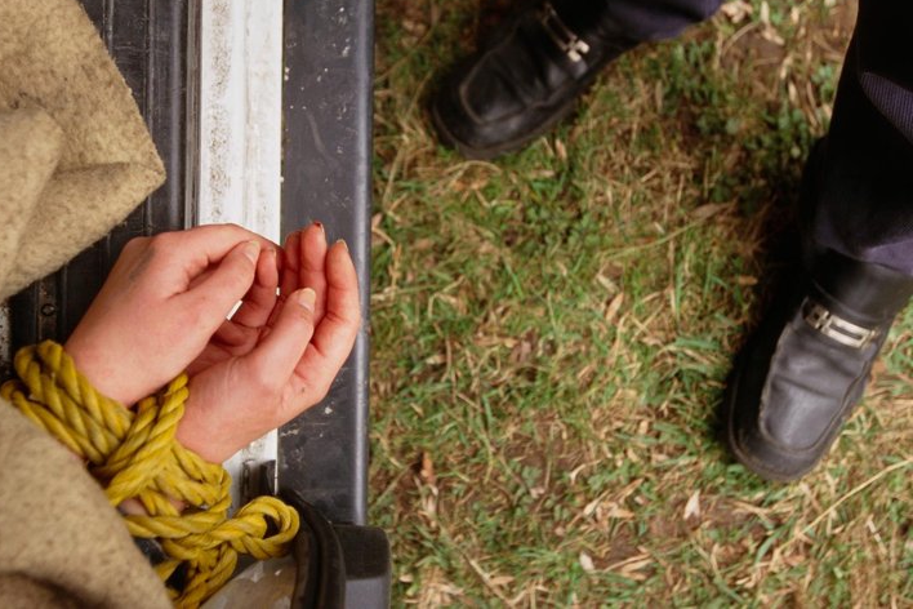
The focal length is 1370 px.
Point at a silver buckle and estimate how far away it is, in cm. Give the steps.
Pixel: (836, 327)
Edge pixels: (802, 310), (869, 342)
Apparent size = √((869 − 802)² + (342 − 310)²) = 74 px
Actual size ≈ 6.7 cm
Depth = focal length × actual size ÷ apparent size = 1370 × 6.7 ÷ 74 = 124.0 cm
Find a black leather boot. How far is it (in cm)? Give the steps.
Pixel: (528, 74)
Edge pixels: (448, 143), (602, 4)
Apparent size = √((602 − 448)² + (143 − 4)²) = 207 px
Actual size ≈ 19.7 cm
Depth = focal length × actual size ÷ apparent size = 1370 × 19.7 ÷ 207 = 130.4 cm
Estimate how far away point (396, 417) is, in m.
1.290
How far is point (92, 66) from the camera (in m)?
0.929
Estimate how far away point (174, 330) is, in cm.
86.6
